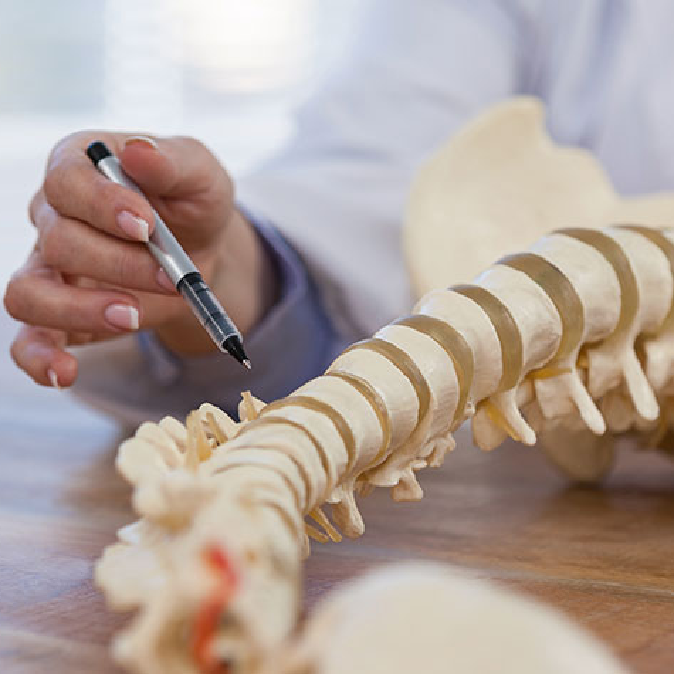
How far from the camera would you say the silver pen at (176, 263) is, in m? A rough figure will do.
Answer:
It's roughly 0.83 m from the lens.
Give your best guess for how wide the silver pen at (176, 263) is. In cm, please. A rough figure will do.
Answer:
1 cm, roughly.
